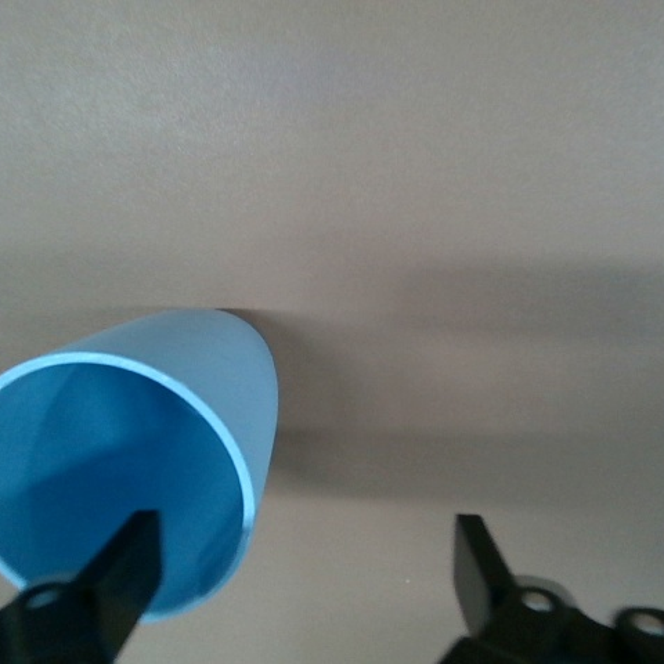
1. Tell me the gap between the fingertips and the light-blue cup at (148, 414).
roughly 9.9 cm
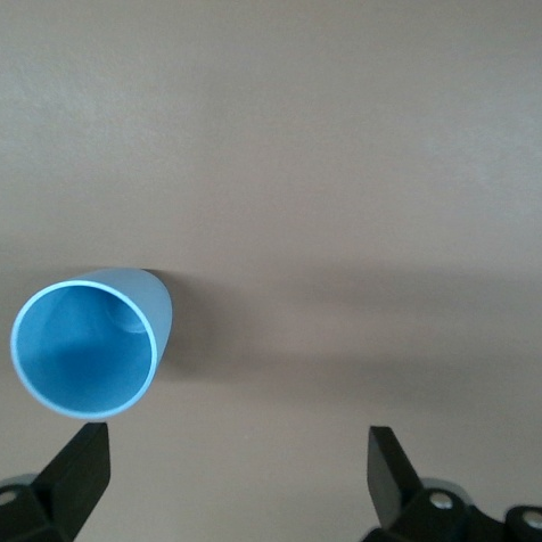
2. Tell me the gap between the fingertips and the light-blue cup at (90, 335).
roughly 19.4 cm
